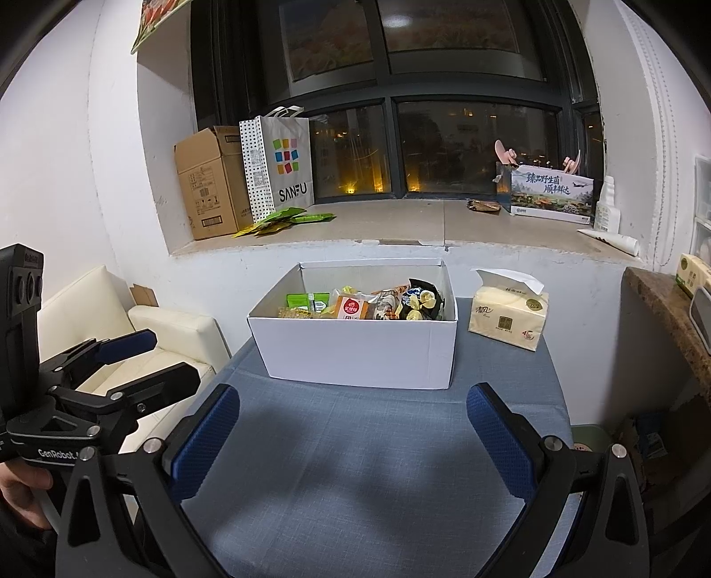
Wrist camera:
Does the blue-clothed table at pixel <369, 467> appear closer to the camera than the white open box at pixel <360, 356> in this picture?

yes

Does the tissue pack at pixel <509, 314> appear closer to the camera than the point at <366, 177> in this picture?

yes

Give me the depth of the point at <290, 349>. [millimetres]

384 millimetres

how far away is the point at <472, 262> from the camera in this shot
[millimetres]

529 millimetres

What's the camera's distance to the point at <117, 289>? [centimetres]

102.9 centimetres

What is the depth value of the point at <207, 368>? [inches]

35.3 inches

